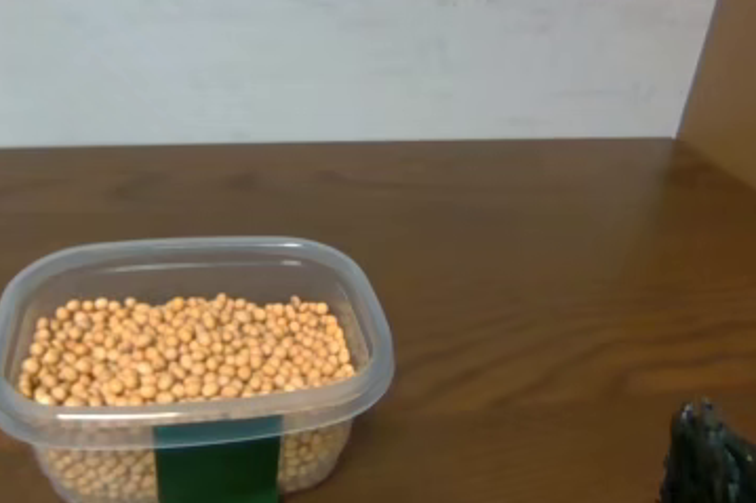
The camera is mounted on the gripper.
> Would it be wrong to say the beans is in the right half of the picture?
yes
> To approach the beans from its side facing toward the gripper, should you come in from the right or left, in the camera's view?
right
